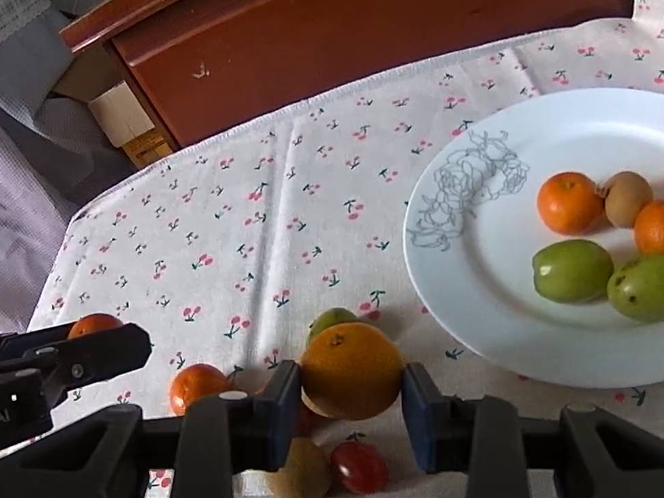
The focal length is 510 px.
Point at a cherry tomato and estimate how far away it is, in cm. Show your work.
Location: (359, 468)
Edge pixels: (335, 475), (385, 458)
Apparent size = √((385 - 335)² + (475 - 458)²) = 53 px
True size ≈ 2.1 cm
Distance = focal length × true size / apparent size = 510 × 2.1 / 53 = 20.2 cm
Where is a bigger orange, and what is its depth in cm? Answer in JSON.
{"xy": [350, 370], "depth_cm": 13.7}
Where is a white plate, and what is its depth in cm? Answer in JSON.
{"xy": [466, 266], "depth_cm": 24.3}
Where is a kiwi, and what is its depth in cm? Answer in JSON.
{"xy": [628, 199], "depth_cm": 20.9}
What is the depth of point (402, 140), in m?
0.343
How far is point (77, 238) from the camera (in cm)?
44.1
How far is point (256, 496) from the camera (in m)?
0.207
